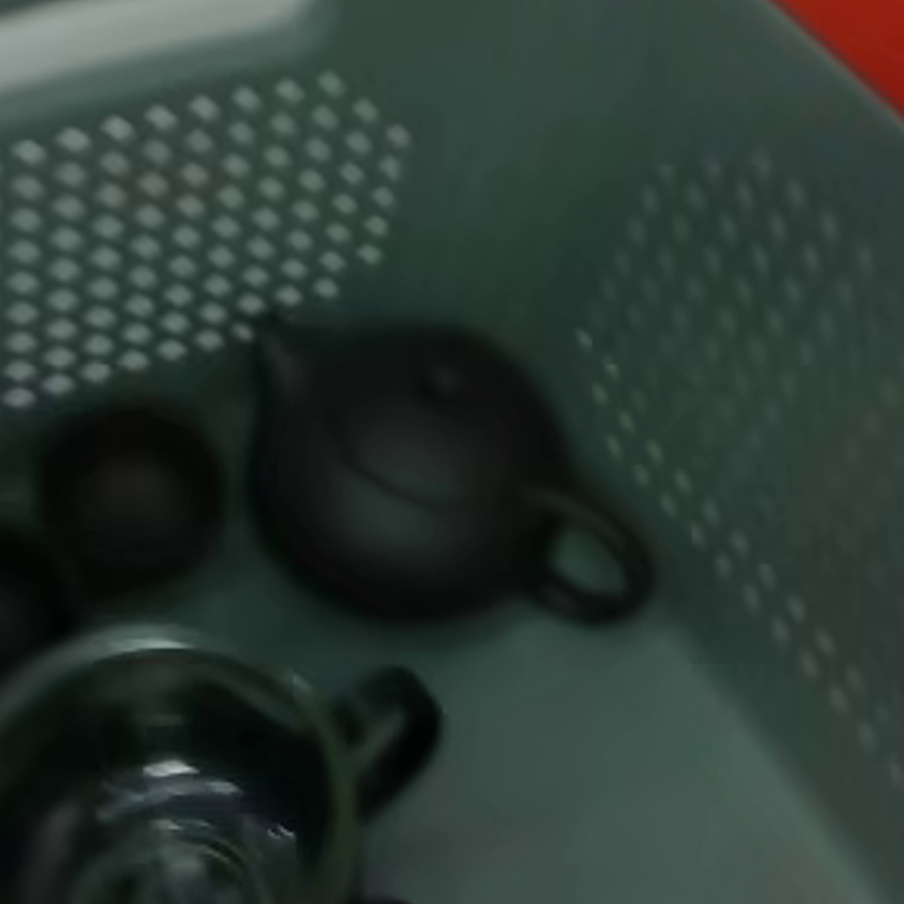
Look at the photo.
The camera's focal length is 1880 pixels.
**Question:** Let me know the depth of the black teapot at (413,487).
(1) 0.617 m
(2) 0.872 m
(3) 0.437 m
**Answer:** 3

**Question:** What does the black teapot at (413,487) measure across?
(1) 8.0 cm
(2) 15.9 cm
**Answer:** 1

